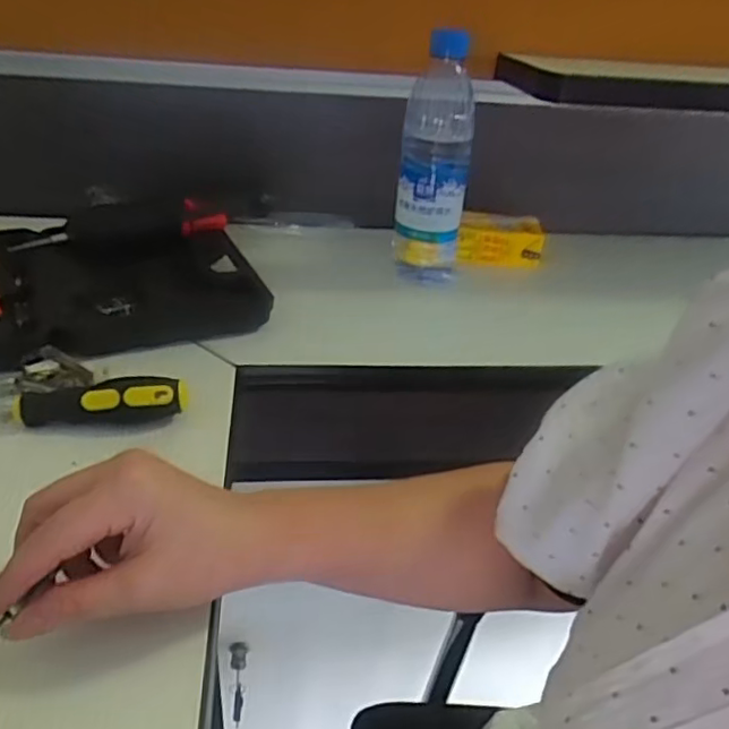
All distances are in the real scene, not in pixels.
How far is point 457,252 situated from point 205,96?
300 millimetres

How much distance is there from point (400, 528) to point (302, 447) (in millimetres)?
249

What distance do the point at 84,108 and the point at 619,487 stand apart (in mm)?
631

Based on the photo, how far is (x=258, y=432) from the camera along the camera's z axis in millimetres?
577

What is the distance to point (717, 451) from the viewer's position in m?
0.26

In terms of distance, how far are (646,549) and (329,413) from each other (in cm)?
31.7

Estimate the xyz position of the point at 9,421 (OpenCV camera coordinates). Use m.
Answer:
(-0.229, 0.037, 0.430)

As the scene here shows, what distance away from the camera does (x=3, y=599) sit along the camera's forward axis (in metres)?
0.28

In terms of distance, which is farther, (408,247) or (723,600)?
(408,247)

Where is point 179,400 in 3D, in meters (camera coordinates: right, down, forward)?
(-0.122, 0.024, 0.440)

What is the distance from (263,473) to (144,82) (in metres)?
0.40

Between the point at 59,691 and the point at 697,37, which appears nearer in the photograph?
the point at 59,691

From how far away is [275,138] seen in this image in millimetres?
687

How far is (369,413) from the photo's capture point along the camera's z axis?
0.57 m

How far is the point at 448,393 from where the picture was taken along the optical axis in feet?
1.82

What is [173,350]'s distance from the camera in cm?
52.5

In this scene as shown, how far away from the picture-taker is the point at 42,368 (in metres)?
0.47

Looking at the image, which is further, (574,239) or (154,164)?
(574,239)

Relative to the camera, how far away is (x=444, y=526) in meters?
0.37

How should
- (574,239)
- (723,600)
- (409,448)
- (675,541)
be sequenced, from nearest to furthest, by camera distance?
(723,600) → (675,541) → (409,448) → (574,239)

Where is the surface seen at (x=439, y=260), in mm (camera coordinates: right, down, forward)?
(77, -106, 684)

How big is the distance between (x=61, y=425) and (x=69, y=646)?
0.17 m

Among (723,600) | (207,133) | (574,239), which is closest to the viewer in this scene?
(723,600)
